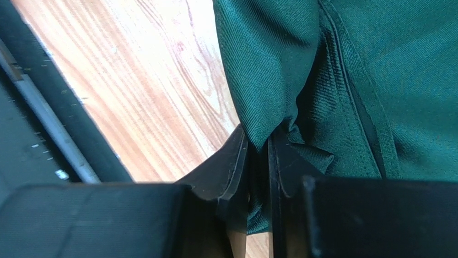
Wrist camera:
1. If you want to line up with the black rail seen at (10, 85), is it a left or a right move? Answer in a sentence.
Relative to the end effector, the black rail seen at (10, 85) falls on the left.
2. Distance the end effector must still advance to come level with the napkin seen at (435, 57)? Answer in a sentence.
The forward distance from the fingertips along the gripper's pointing direction to the napkin seen at (435, 57) is 2.7 cm.
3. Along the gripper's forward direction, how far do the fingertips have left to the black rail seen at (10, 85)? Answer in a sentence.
Ignoring sideways offset, the black rail seen at (10, 85) is ahead of the fingertips along the gripper's pointing direction by 4.4 cm.
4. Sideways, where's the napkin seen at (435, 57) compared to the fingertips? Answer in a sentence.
The horizontal offset in the image from the tool tip to the napkin seen at (435, 57) is 9.0 cm to the right.
